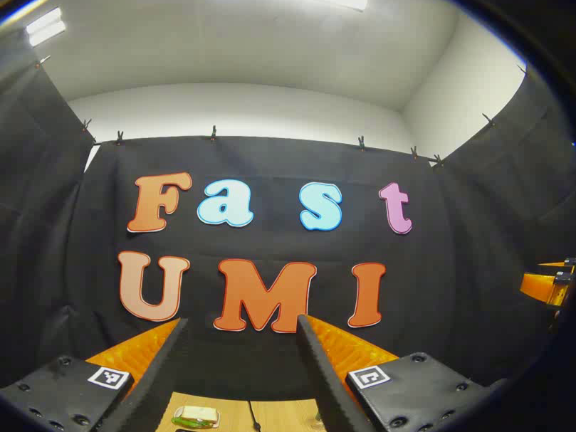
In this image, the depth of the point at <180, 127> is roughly 1.88 meters.
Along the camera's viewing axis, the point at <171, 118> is 1.87 meters out.
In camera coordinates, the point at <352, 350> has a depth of 0.10 meters.
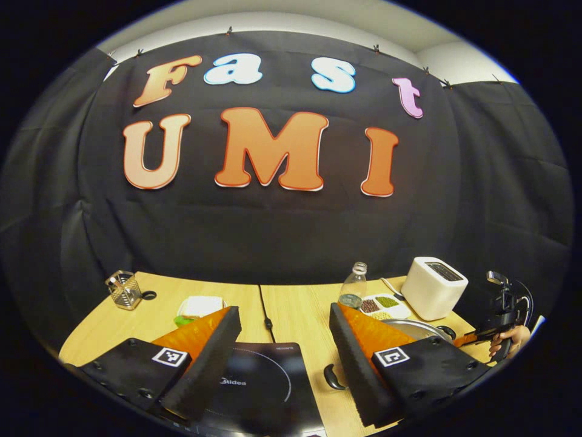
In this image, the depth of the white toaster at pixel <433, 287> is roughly 0.39 meters.
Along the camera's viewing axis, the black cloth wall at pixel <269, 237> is 0.66 meters out.
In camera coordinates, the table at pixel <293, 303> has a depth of 0.53 meters.
